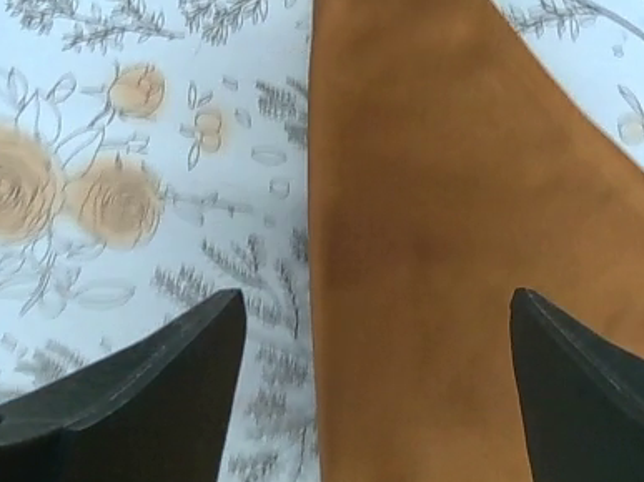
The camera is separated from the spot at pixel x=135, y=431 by 9 cm.
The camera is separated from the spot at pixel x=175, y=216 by 23 cm.
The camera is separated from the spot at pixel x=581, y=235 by 21 cm.
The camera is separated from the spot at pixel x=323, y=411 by 23 cm.
